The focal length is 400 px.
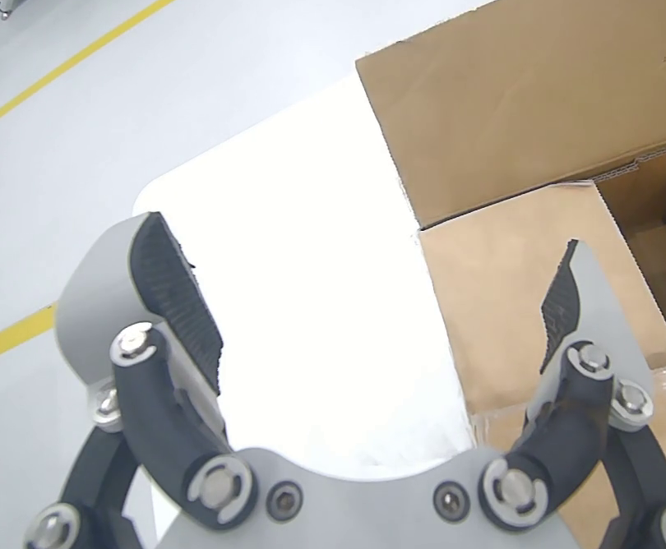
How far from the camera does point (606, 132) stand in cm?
22.7

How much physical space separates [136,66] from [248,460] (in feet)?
7.37

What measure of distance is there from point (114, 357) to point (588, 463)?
90 millimetres

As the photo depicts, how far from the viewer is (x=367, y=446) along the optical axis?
1.356 feet

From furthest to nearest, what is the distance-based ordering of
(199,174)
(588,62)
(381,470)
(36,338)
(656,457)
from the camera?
1. (36,338)
2. (199,174)
3. (381,470)
4. (588,62)
5. (656,457)

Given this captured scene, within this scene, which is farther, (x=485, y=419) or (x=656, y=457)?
(x=485, y=419)

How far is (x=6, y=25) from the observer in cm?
259.6

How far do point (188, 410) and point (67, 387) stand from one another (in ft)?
5.53

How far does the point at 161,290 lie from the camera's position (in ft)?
0.32

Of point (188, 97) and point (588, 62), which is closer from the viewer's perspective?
point (588, 62)

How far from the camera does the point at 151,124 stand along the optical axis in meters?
1.68

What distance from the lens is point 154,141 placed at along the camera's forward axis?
1644 millimetres

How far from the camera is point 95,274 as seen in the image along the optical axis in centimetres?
9.1

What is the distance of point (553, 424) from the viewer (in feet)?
0.23

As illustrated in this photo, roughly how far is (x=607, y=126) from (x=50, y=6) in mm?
3386

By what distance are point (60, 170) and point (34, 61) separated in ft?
3.35

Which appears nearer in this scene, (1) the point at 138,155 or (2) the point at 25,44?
(1) the point at 138,155

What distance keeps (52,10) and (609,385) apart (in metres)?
3.41

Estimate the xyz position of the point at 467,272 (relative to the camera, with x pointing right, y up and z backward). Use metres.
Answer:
(0.087, 0.001, -0.250)

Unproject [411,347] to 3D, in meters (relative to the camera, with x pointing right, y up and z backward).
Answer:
(0.082, -0.076, -0.417)

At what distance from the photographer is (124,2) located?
2.06 m

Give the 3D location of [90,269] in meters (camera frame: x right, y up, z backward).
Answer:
(-0.054, 0.001, -0.093)

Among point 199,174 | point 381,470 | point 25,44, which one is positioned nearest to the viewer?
point 381,470
